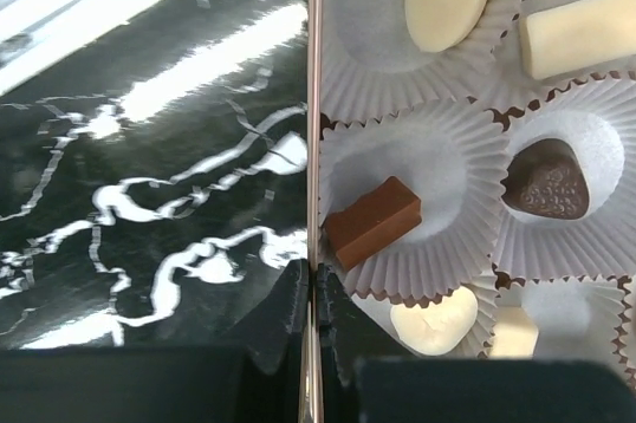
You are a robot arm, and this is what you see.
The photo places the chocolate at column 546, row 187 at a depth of 6.0 inches.
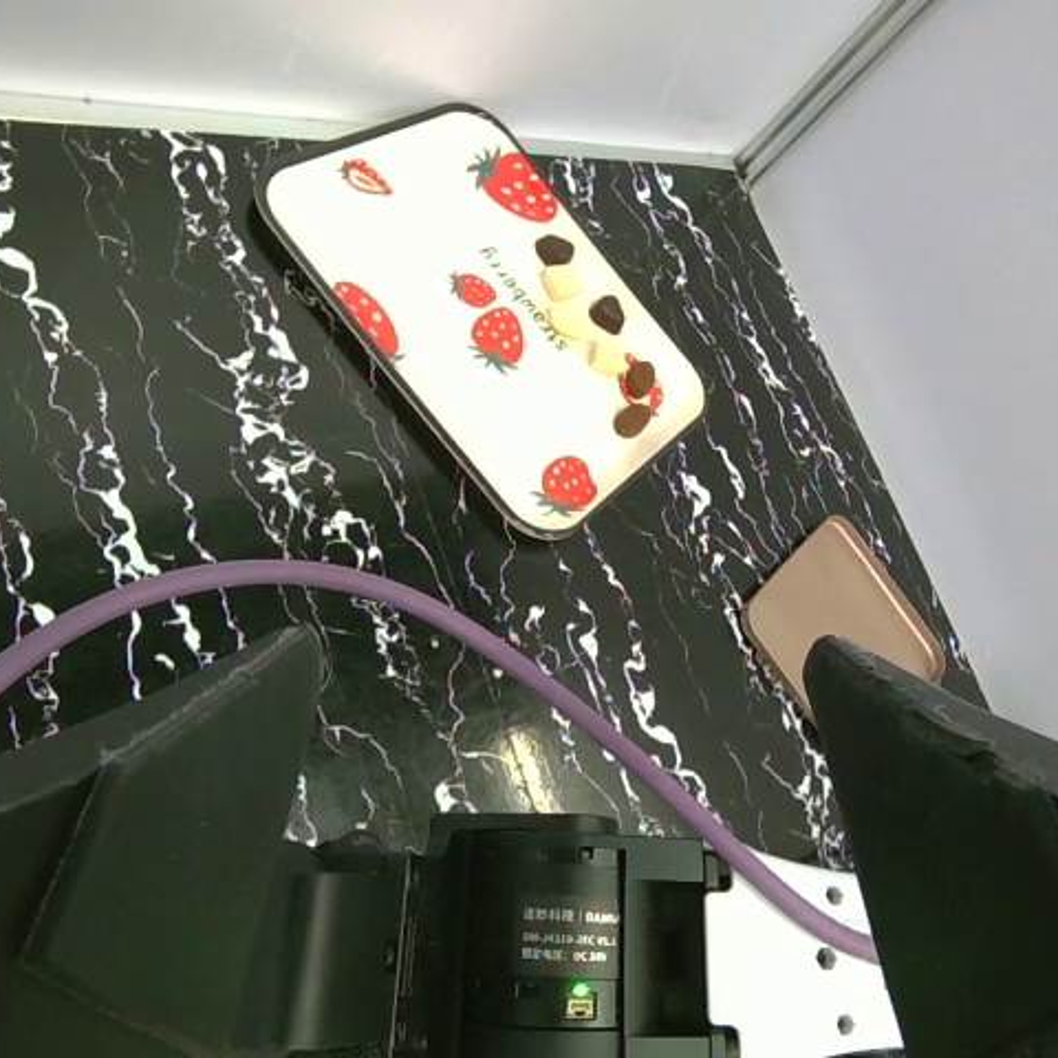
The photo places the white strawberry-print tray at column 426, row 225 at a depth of 27.5 inches.
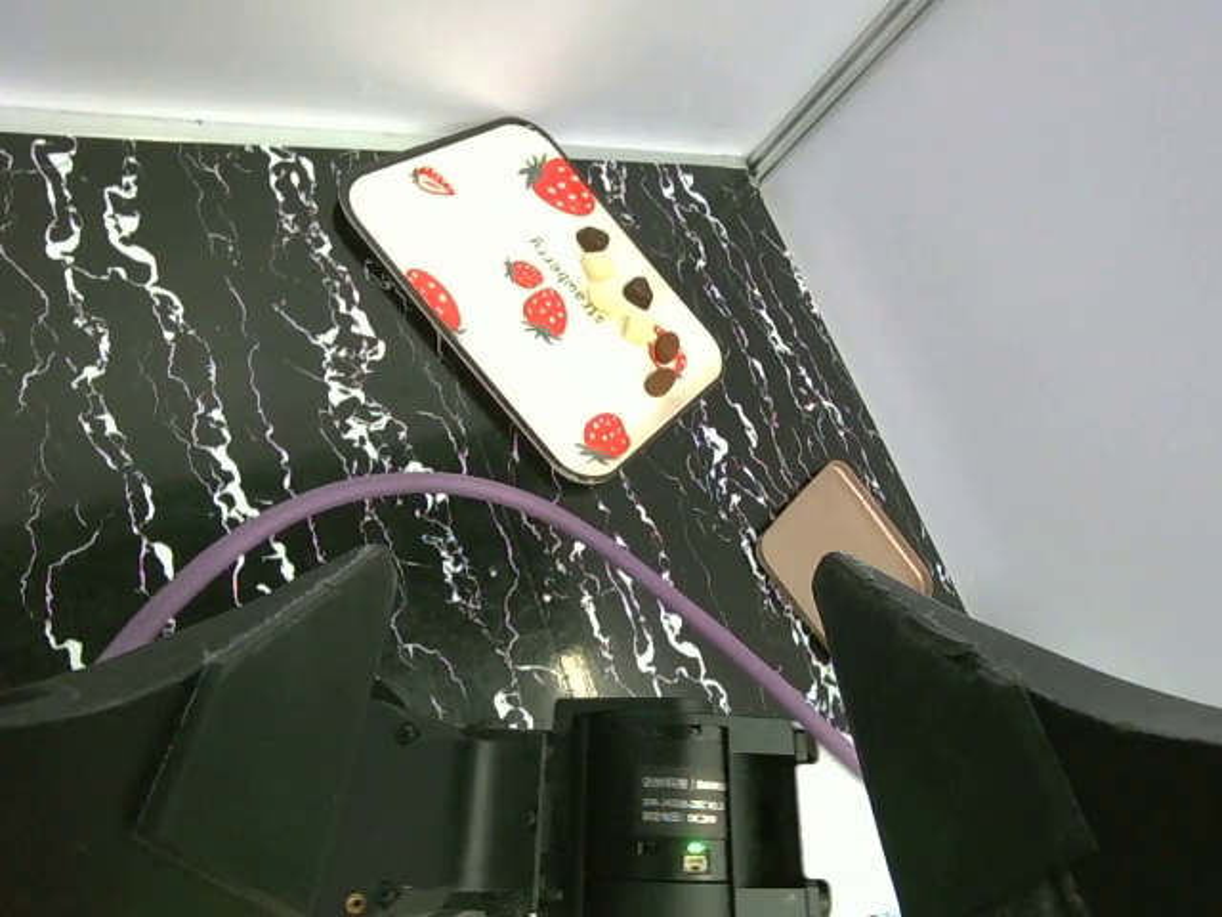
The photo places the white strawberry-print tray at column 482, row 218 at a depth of 28.3 inches.
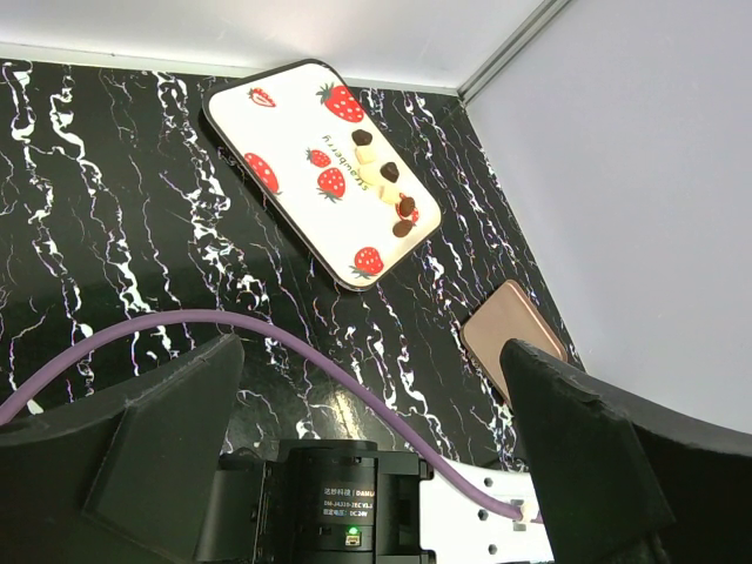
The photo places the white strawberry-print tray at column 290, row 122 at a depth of 27.5 inches.
